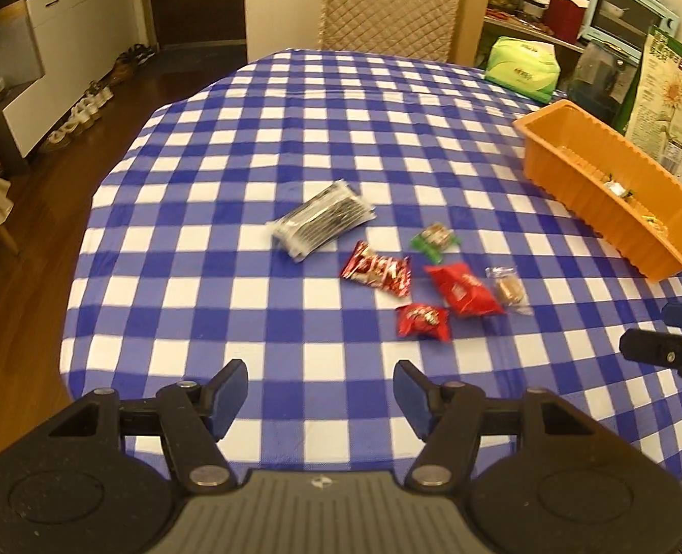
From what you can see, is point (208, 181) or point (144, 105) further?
point (144, 105)

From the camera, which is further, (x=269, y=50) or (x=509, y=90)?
(x=269, y=50)

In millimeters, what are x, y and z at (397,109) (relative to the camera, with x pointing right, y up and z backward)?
(80, 229, -480)

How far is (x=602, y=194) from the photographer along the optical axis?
12.87 inches

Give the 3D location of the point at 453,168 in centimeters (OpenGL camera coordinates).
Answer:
(12.7, 12.2, -40.2)

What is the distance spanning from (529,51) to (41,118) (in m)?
2.247

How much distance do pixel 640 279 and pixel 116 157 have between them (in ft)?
6.601

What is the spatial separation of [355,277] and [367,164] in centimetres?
15.5

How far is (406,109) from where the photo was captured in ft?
1.580

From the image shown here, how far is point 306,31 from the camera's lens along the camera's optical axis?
1.206 meters

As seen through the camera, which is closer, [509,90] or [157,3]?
[509,90]

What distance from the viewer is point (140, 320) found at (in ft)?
0.855

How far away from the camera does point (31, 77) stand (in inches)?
52.30

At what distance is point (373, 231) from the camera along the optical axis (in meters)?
0.332

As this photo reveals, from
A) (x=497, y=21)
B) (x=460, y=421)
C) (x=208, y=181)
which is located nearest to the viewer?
(x=460, y=421)

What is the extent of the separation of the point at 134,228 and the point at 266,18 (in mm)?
1272

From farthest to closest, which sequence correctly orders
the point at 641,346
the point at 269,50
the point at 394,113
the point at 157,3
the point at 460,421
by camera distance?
the point at 157,3
the point at 269,50
the point at 394,113
the point at 641,346
the point at 460,421

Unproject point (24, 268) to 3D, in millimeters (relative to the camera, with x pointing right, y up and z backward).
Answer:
(-1280, 33, -1139)

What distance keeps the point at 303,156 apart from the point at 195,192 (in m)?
0.121

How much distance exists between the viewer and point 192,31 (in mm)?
2448

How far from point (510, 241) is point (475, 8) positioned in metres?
0.955

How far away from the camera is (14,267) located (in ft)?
3.711

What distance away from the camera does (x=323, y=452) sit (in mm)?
217
